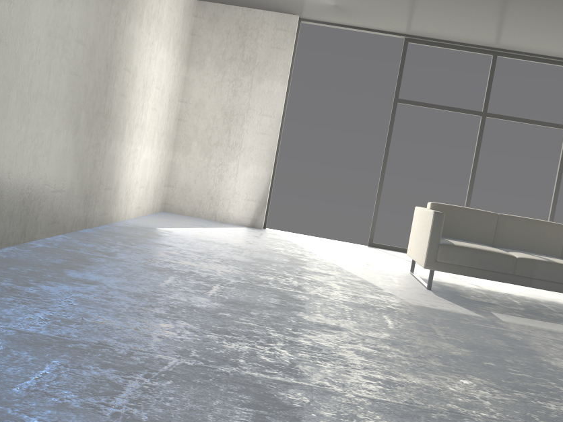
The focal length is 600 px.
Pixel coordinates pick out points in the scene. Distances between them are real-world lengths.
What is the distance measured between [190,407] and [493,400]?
1163mm

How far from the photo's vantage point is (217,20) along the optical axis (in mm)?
6852

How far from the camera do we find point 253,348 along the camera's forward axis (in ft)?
7.56

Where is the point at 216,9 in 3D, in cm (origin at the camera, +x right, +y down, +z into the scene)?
(-75, -233, 685)

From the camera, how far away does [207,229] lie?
19.7 feet

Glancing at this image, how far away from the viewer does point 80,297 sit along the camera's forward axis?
260 centimetres

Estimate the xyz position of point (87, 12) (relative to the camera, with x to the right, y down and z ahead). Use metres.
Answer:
(-1.29, -1.32, 3.90)

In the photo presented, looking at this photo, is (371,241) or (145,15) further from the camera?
(371,241)

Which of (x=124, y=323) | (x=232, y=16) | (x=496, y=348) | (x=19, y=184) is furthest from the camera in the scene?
(x=232, y=16)

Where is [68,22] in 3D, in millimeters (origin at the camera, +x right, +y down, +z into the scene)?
(-1323, -1170, 3642)

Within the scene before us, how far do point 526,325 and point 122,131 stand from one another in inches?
136

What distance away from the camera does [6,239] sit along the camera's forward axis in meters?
3.36

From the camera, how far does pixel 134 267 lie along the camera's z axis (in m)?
3.44

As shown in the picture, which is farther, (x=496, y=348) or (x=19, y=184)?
(x=19, y=184)

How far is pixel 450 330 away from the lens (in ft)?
10.6

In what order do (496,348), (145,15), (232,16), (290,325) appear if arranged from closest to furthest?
(290,325) → (496,348) → (145,15) → (232,16)

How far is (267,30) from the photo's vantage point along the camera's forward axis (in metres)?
6.83

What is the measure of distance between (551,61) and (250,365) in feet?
20.2

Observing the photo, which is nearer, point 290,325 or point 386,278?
point 290,325

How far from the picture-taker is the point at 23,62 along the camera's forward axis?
3.19 metres

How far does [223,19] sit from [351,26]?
4.88 ft

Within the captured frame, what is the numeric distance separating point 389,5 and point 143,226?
3.22 metres

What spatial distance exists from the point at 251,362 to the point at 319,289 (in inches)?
66.6
